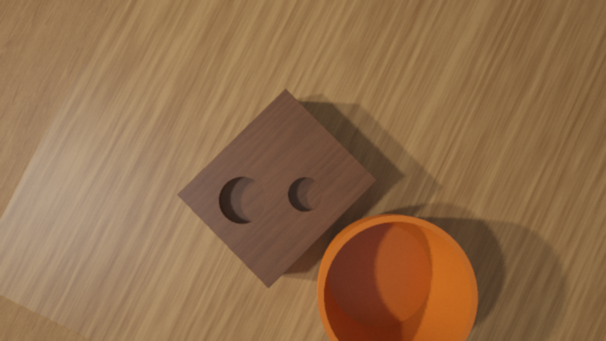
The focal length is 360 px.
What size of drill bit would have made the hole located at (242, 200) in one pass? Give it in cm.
4

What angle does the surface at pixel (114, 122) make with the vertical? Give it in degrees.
90

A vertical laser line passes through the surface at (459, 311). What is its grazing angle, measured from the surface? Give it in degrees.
2

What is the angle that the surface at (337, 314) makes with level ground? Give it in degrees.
79

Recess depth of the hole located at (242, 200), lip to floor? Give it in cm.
1

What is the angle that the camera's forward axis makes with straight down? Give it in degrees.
2

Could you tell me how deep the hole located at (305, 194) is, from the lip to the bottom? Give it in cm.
1

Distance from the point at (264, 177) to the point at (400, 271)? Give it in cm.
15

